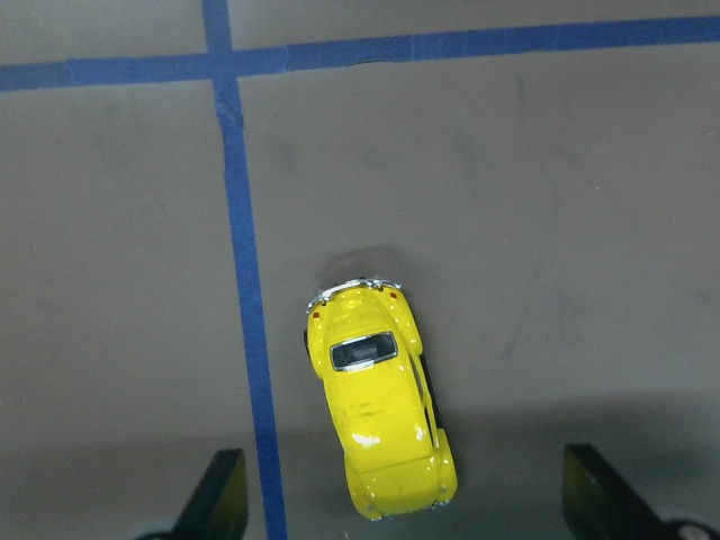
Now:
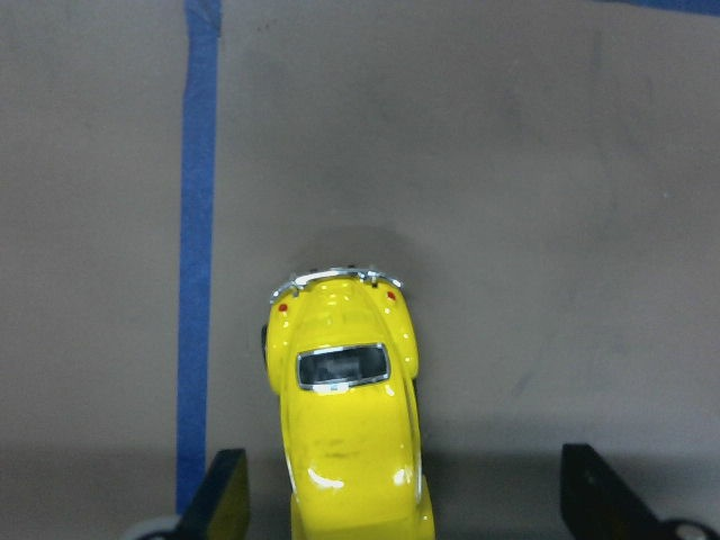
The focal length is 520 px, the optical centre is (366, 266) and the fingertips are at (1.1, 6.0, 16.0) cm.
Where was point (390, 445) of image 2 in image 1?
[404, 403]
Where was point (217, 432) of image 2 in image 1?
[282, 413]
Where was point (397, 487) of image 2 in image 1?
[415, 433]
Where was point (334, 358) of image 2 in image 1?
[357, 346]
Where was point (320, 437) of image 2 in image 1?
[353, 402]
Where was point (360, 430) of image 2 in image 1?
[381, 394]
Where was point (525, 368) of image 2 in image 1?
[510, 336]
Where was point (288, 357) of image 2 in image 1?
[324, 349]
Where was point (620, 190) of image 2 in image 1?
[560, 190]
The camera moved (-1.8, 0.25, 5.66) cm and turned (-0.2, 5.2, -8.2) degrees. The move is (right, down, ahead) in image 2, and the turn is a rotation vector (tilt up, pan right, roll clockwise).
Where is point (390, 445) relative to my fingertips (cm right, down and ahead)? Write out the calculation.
Match in image 1: (404, 403)
Lens distortion: small
Corrected for the turn = (404, 403) rotated by (0.2, -5.2, 8.2) degrees = (337, 402)
Disparity in x = 337 - 390 = -53 px
Pixels from centre = 337 - 366 = -29 px
Depth = (focal length * move right - pixels from centre * move ahead) / disparity = (520 * (-1.8) - (-29) * 5.66) / (-53) = (-936 - (-164.14)) / (-53) = -771.86 / (-53) = 14.6 cm
Right of the camera = (x - centre x) * depth / focal length = (390 - 366) * 14.6 / 520 = 0.7 cm
Down from the camera = (y - centre y) * depth / focal length = (445 - 266) * 14.6 / 520 = 5.0 cm
From the fingertips = (right, down, depth) - fingertips = (0.7, 5.0, 14.6) - (1.1, 6.0, 16.0) = (-0.4, -1.0, -1.4) cm
Between the fingers? maybe
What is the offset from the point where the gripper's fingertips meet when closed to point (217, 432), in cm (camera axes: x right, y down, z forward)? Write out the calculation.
Match in image 1: (282, 413)
Lens distortion: small
Corrected for the turn = (282, 413) rotated by (0.2, -5.2, 8.2) degrees = (212, 397)
Disparity in y = 397 - 432 = -35 px
Pixels from centre = 397 - 266 = 131 px
Depth = (focal length * move down - pixels from centre * move ahead) / disparity = (520 * 0.25 - 131 * 5.66) / (-35) = (130 - 741.46) / (-35) = -611.46 / (-35) = 17.5 cm
Right of the camera = (x - centre x) * depth / focal length = (217 - 366) * 17.5 / 520 = -5.0 cm
Down from the camera = (y - centre y) * depth / focal length = (432 - 266) * 17.5 / 520 = 5.6 cm
From the fingertips = (right, down, depth) - fingertips = (-5.0, 5.6, 17.5) - (1.1, 6.0, 16.0) = (-6.1, -0.4, 1.5) cm
Between the fingers? no
